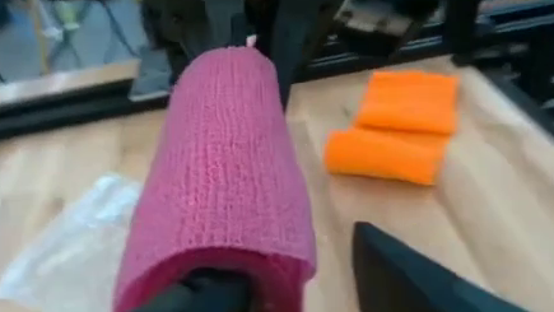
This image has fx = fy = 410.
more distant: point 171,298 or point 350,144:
point 350,144
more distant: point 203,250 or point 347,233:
point 347,233
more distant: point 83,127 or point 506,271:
point 83,127
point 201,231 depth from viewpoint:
0.086 metres
